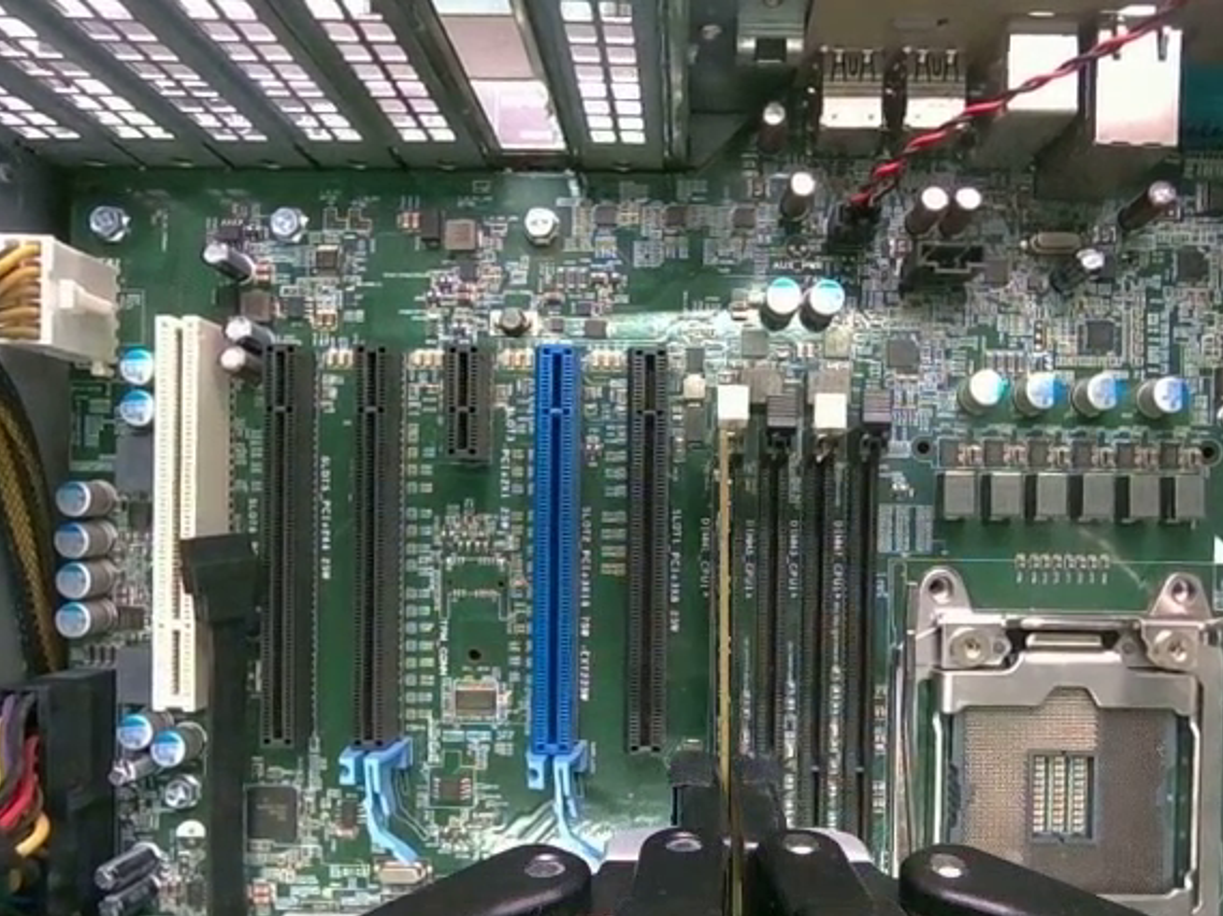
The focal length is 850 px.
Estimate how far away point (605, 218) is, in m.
0.194
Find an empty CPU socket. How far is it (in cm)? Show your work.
Pixel: (1067, 773)
Opposite edges: (936, 744), (1221, 752)
Apparent span = sqrt((1221 - 936)^2 + (752 - 744)^2) = 285 px
Actual span: about 6.6 cm
Distance = focal length * actual span / apparent span = 850 * 6.6 / 285 = 19.7 cm
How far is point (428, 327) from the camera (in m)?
0.195
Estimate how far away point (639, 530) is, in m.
0.191
